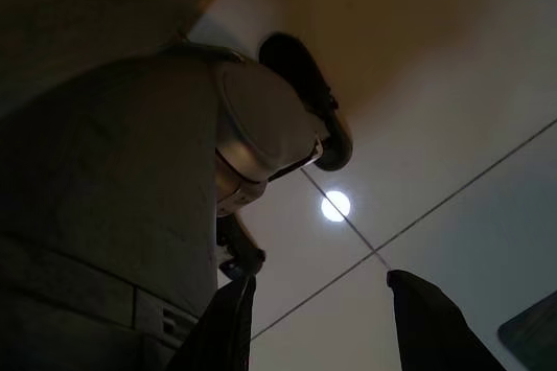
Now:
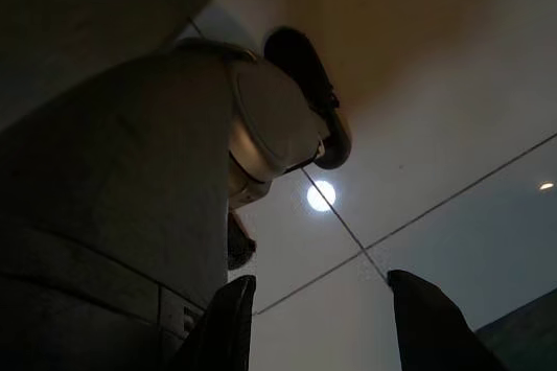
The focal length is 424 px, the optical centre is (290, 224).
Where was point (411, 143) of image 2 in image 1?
[412, 139]
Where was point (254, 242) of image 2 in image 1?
[263, 252]
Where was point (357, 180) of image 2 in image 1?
[363, 180]
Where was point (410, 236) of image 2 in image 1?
[419, 234]
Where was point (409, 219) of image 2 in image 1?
[417, 217]
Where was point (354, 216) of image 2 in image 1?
[362, 218]
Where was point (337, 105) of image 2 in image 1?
[335, 106]
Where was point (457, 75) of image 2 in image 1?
[452, 67]
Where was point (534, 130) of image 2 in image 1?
[537, 115]
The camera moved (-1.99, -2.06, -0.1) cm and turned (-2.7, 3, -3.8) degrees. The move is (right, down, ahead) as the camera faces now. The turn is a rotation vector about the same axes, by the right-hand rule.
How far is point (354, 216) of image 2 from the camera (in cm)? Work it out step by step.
Match in image 1: (362, 218)
Lens distortion: small
With the camera's turn undone = (362, 218) rotated by (2.7, -3, 3.8) degrees = (340, 202)
Shift in x = 340 − 354 = -14 px
Pixels from centre = 340 − 290 = 50 px
Depth = (focal length × move right − pixels from centre × move ahead) ÷ shift = (424 × (-1.99) − 50 × (-0.1)) ÷ (-14) = (-843.76 − (-5)) ÷ (-14) = -838.76 ÷ (-14) = 59.9 cm
